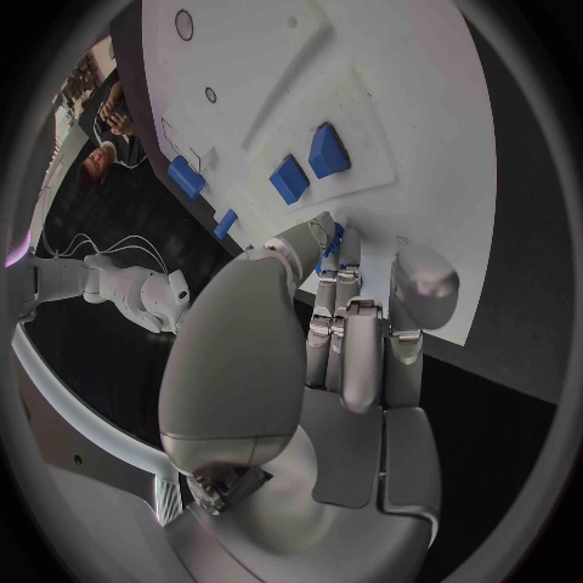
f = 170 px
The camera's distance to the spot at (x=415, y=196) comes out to 2.8 inches.
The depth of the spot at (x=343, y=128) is 2.5 inches.
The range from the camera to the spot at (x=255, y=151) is 4.7 inches.
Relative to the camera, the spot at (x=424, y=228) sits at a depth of 3.2 inches.
